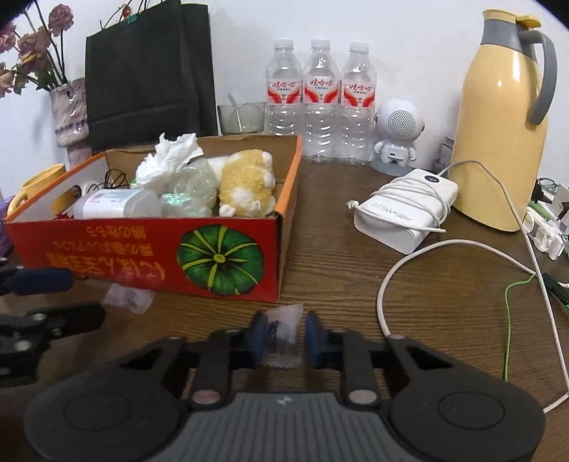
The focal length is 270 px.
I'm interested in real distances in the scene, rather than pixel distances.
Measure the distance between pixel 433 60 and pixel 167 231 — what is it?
0.517 meters

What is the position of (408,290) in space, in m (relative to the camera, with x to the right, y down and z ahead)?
(0.100, 0.047, 0.195)

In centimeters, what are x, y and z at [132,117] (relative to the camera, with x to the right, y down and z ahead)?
(-27.5, -21.5, 39.9)

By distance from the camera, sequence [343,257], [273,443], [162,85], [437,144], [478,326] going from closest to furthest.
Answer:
[273,443], [478,326], [343,257], [162,85], [437,144]

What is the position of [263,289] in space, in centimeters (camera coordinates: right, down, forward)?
(-1.4, 4.0, 17.8)

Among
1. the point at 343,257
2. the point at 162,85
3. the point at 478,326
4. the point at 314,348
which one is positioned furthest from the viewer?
the point at 162,85

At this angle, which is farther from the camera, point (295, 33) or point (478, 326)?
point (295, 33)

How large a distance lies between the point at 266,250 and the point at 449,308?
15.1 centimetres

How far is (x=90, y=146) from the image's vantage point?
1.429 feet

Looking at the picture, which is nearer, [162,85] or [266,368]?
[266,368]

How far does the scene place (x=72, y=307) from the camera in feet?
0.361

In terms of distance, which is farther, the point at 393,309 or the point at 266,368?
the point at 393,309

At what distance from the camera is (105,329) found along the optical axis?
0.159m

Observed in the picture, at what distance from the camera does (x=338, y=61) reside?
0.396 metres

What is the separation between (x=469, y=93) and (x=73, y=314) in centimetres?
45.7

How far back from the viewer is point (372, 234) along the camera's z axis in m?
0.258

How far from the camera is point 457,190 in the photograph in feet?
0.945

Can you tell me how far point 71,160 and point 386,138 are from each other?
2.226 feet

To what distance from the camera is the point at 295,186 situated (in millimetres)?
209

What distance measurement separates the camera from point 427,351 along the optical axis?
72 millimetres

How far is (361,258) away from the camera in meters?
0.232

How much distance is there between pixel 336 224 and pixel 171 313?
188mm

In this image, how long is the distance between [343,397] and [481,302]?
201 millimetres
